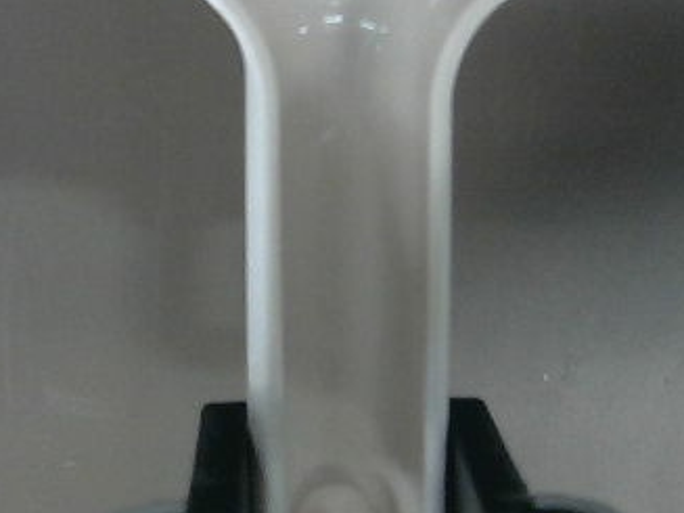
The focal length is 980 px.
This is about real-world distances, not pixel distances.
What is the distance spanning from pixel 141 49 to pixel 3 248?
5.7 centimetres

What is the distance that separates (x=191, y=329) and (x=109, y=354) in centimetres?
2.1

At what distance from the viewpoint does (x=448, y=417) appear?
148mm

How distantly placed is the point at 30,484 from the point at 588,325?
0.475 feet

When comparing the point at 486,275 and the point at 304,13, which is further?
the point at 486,275

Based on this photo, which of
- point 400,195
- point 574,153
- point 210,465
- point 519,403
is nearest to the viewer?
point 210,465

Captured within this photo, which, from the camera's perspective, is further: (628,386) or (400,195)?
(628,386)

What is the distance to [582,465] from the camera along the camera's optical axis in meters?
0.26

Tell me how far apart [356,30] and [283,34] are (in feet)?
0.04

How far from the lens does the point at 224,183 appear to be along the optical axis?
0.22 metres

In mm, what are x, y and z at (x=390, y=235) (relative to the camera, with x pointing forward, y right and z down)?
(154, 7, -3)

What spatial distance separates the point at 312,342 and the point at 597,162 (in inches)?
4.13

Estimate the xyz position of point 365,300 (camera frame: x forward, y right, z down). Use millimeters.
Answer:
(156, 4, 7)

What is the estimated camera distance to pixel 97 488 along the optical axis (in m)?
0.25

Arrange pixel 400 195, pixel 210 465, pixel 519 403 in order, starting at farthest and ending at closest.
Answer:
pixel 519 403 → pixel 400 195 → pixel 210 465

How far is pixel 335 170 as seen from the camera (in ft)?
0.51

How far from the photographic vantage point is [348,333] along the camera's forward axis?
0.16m

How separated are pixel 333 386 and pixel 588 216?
10.3 cm

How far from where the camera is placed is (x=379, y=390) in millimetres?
156

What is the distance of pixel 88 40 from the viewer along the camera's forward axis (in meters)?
0.21

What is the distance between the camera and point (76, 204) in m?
0.22

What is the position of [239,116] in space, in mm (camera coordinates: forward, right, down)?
(217, -23, -31)

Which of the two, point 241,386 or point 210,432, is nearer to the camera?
point 210,432
